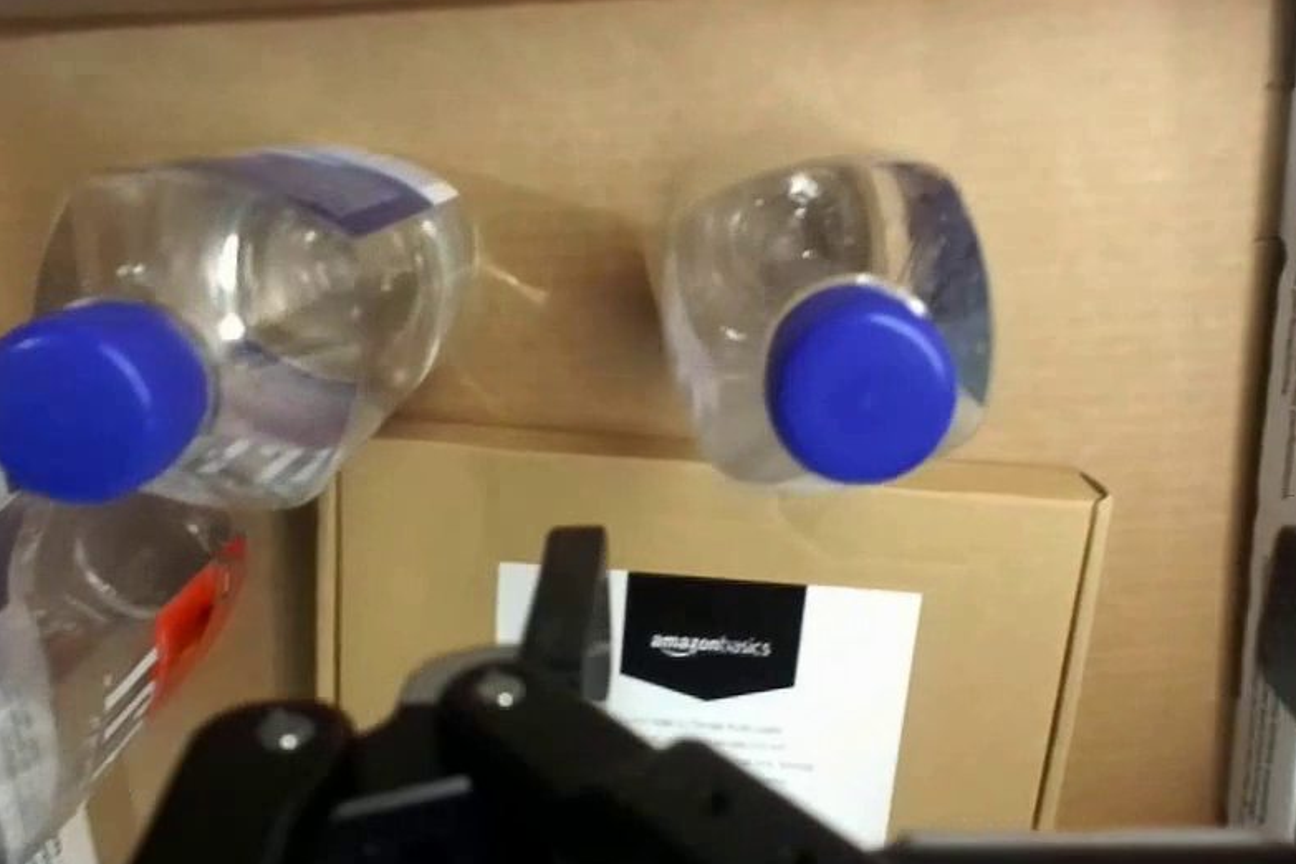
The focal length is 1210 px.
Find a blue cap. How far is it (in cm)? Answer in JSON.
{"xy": [90, 381], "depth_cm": 18.7}
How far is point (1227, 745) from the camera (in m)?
0.421
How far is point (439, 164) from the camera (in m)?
0.355
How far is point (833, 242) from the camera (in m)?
0.218
